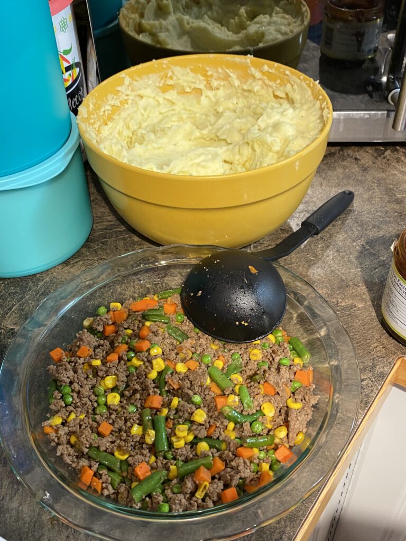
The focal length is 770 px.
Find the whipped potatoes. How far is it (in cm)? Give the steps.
Position in the image: (205, 120)
Endpoints: (80, 124), (326, 113)
Size in the image = sqrt((326 - 80)^2 + (124 - 113)^2) = 246 px
Actual size: about 27.8 cm
Distance = focal length * actual size / size in the image = 770 * 27.8 / 246 = 87.0 cm
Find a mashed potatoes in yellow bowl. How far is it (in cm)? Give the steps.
Position in the image: (205, 145)
Endpoints: (86, 150), (326, 141)
Size in the image = sqrt((326 - 86)^2 + (150 - 141)^2) = 240 px
Actual size: about 25.8 cm
Distance = focal length * actual size / size in the image = 770 * 25.8 / 240 = 82.8 cm
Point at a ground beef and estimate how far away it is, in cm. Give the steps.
Position in the image: (181, 384)
Endpoints: (49, 393), (309, 419)
Size in the image = sqrt((309 - 49)^2 + (419 - 393)^2) = 261 px
Actual size: about 23.3 cm
Distance = focal length * actual size / size in the image = 770 * 23.3 / 261 = 68.7 cm
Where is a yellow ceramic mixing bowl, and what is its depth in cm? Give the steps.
Position in the image: (204, 195)
Endpoints: (92, 166), (313, 175)
Size in the image = sqrt((313 - 92)^2 + (175 - 166)^2) = 221 px
Actual size: about 22.4 cm
Distance = focal length * actual size / size in the image = 770 * 22.4 / 221 = 78.0 cm
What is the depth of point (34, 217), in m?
0.795
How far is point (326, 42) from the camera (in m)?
0.906
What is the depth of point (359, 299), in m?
0.803
